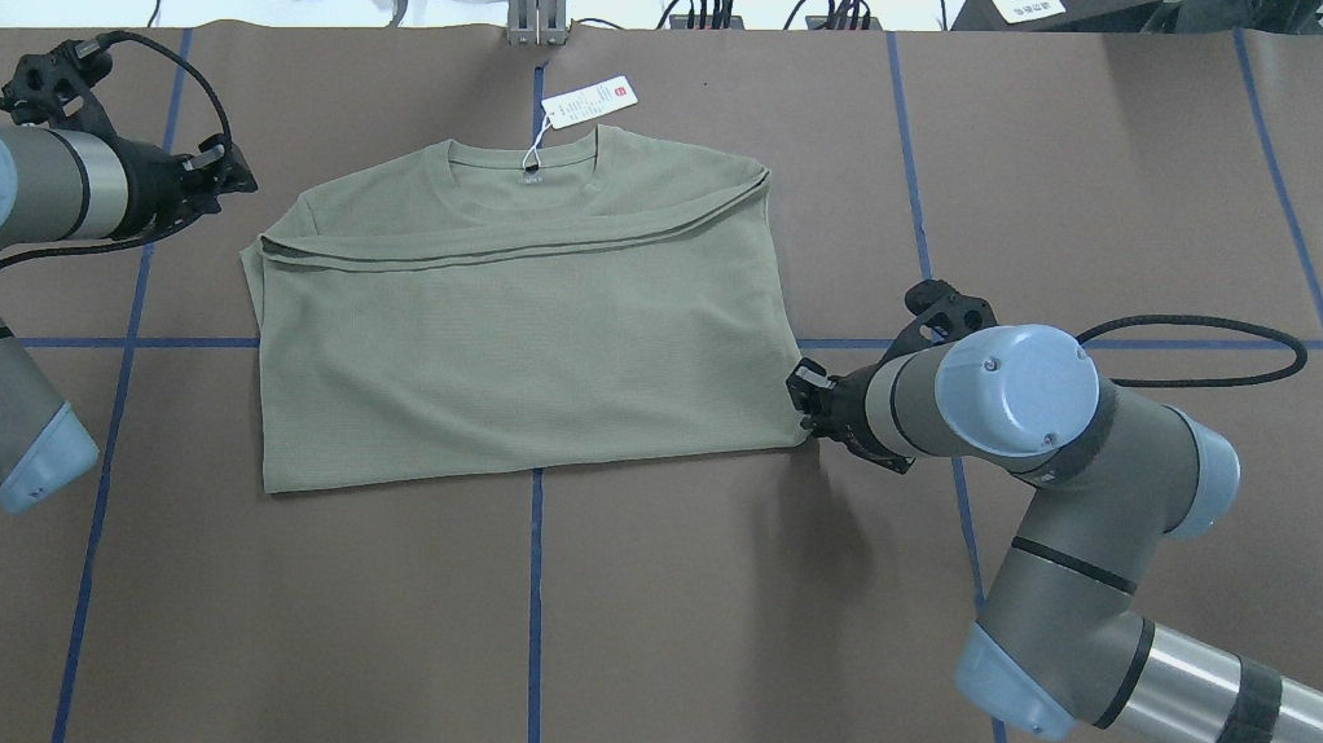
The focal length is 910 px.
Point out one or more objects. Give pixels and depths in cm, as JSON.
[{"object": "aluminium frame post", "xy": [536, 16], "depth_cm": 99.2}]
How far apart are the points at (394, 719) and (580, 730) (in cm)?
15.8
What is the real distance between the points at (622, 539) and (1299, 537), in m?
0.625
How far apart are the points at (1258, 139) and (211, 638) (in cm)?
120.5
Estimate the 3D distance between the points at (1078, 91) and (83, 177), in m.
1.021
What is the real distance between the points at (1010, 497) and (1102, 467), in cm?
32.2
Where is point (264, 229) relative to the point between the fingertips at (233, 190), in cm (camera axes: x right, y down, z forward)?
-0.6, 1.0, 10.6
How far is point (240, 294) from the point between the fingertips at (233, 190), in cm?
12.0
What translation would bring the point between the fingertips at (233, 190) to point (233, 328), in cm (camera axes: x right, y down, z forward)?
-2.5, 11.6, 7.0
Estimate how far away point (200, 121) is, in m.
0.983
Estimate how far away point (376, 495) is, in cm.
84.5
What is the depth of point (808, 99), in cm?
101.5
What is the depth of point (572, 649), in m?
0.794
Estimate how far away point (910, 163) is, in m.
0.980
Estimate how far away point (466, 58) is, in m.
1.021
